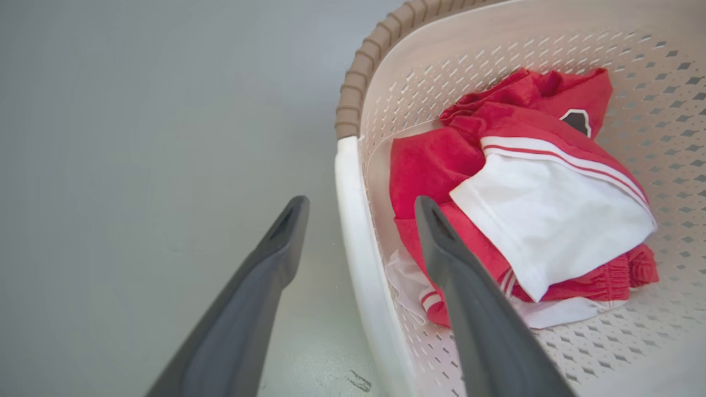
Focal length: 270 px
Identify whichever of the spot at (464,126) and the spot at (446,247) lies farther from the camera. spot at (464,126)
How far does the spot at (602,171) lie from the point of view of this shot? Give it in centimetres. 17.8
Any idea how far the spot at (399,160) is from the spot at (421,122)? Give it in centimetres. 4.1
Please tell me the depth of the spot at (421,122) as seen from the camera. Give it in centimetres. 21.8
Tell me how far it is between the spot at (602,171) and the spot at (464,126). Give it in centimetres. 9.8
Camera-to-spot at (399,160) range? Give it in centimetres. 20.3
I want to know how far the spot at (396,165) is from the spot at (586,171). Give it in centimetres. 12.9
